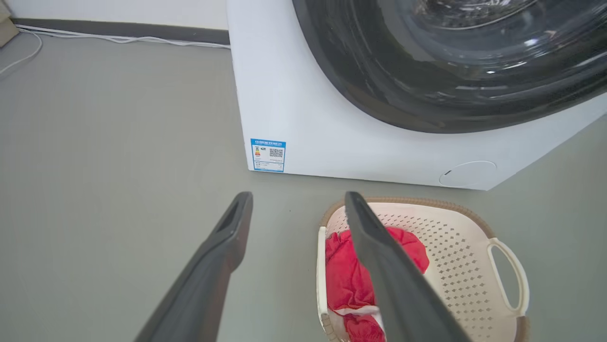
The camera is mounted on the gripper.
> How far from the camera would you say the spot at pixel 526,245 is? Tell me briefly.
The z-distance from the camera to the spot at pixel 526,245 is 0.521 metres.
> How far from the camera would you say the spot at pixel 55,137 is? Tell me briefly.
The z-distance from the camera to the spot at pixel 55,137 is 0.560 metres.
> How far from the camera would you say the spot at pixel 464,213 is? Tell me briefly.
The z-distance from the camera to the spot at pixel 464,213 is 0.393 metres.
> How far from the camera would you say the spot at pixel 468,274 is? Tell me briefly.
The z-distance from the camera to the spot at pixel 468,274 is 0.401 metres.
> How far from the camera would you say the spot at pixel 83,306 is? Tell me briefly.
The z-distance from the camera to the spot at pixel 83,306 is 0.383 metres.
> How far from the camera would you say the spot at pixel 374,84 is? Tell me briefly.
The z-distance from the camera to the spot at pixel 374,84 is 0.295 metres.
